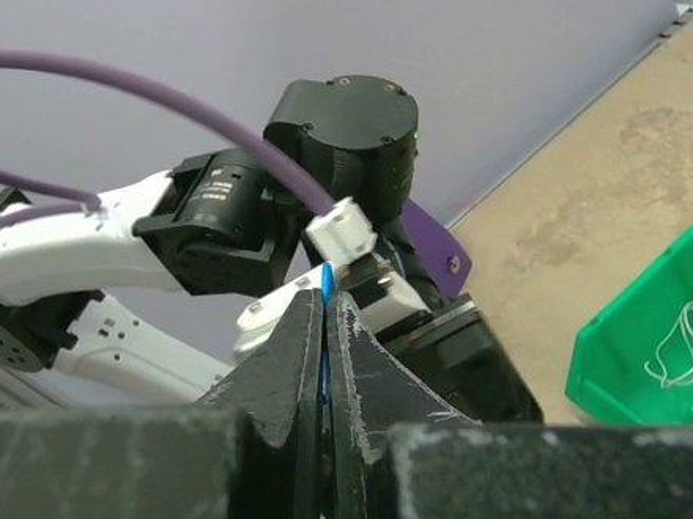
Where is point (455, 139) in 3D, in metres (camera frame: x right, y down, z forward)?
(0.154, -0.170, 0.869)

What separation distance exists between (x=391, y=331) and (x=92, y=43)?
0.555 m

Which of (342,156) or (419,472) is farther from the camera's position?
(342,156)

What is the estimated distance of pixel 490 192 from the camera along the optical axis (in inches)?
33.92

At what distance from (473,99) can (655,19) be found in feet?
1.069

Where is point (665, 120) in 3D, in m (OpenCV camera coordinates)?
(0.392, -0.171, 0.758)

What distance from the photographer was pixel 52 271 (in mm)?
404

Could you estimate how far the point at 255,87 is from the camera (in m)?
0.735

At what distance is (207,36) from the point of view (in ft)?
2.264

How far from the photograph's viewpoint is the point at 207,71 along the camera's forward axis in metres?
0.706

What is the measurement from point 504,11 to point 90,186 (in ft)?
1.891

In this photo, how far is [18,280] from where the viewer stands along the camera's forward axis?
1.384ft

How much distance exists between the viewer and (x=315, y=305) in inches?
5.13

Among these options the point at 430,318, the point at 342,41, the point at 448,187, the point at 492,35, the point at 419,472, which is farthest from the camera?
the point at 448,187

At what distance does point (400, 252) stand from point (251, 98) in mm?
490

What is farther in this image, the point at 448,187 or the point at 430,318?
the point at 448,187

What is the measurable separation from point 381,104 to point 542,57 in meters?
0.677

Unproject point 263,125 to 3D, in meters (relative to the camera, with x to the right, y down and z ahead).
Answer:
(-0.102, -0.167, 0.758)

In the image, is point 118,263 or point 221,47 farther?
point 221,47

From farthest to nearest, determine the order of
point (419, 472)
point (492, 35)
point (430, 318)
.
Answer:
point (492, 35) > point (430, 318) > point (419, 472)

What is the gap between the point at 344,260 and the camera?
0.834ft

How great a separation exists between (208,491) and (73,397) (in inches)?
32.52

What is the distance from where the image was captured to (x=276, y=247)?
31.5 cm
